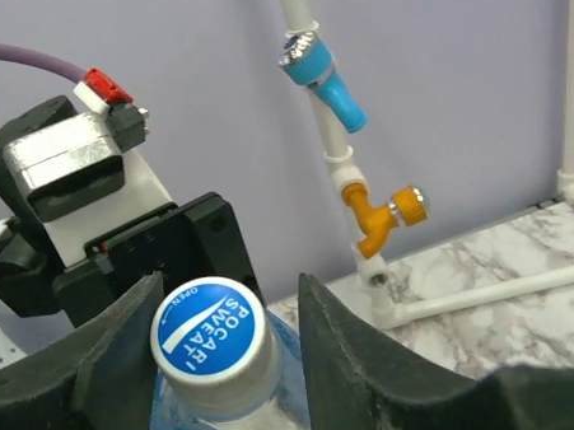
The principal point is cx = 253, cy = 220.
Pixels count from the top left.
Along the camera axes (x right, y down, z forward), how far is the Pocari Sweat bottle from the camera in each direction? Give signed values in m. Answer: [-0.006, 0.050, 0.129]
